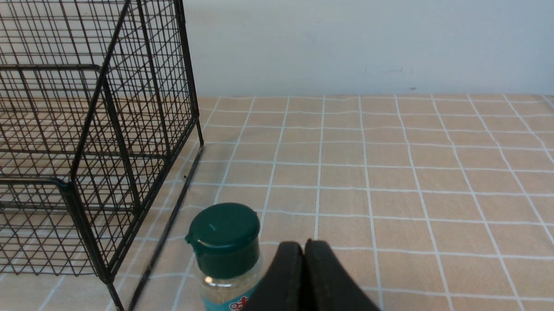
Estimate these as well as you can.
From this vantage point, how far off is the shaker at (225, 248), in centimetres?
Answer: 21.0
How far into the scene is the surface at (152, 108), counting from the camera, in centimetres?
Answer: 56.2
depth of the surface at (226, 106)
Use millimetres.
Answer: 572
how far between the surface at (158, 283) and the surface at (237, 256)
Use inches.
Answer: 5.3
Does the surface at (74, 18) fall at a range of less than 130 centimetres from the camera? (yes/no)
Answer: Yes
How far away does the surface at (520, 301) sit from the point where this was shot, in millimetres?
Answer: 296
